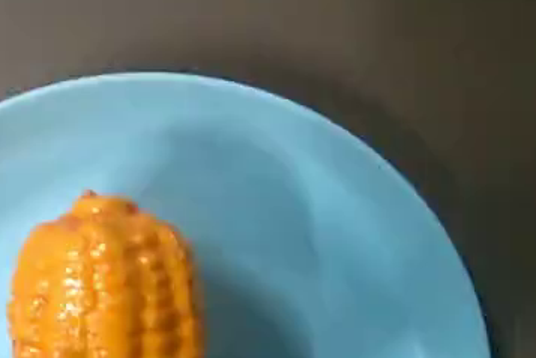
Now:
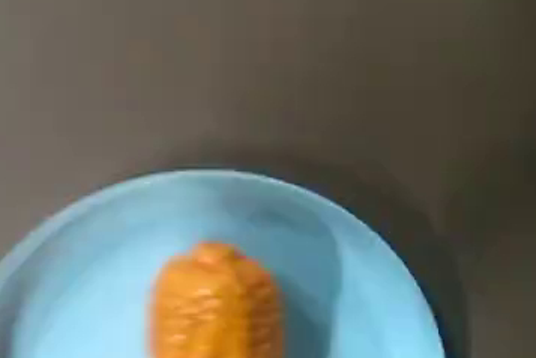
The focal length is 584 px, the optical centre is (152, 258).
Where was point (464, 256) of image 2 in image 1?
[494, 194]
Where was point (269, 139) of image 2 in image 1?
[226, 34]
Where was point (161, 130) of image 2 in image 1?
[76, 23]
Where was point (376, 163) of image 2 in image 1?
[373, 67]
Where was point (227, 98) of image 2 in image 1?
out of view
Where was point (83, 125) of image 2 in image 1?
out of view
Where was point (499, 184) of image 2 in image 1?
out of view
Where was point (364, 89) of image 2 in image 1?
out of view
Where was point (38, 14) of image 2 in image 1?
out of view
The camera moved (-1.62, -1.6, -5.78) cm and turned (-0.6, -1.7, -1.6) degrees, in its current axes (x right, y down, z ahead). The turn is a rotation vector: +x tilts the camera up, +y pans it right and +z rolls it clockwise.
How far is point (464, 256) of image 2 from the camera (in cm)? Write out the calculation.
Same point in image 1: (494, 194)
Lens distortion: small
Corrected for the turn = (494, 194) rotated by (0.6, 1.7, 1.6) degrees = (520, 197)
Parallax in y = 197 - 256 = -59 px
Pixels from centre = 197 - 258 = -61 px
Depth = (focal length * move down - pixels from centre * move ahead) / parallax = (584 * (-1.6) - (-61) * (-5.78)) / (-59) = (-934.4 - 352.58) / (-59) = -1286.98 / (-59) = 21.8 cm
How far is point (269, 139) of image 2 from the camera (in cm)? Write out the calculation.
Same point in image 1: (226, 34)
Lens distortion: small
Corrected for the turn = (226, 34) rotated by (0.6, 1.7, 1.6) degrees = (250, 28)
Parallax in y = 28 - 139 = -111 px
Pixels from centre = 28 - 258 = -230 px
Depth = (focal length * move down - pixels from centre * move ahead) / parallax = (584 * (-1.6) - (-230) * (-5.78)) / (-111) = (-934.4 - 1329.4) / (-111) = -2263.8 / (-111) = 20.4 cm
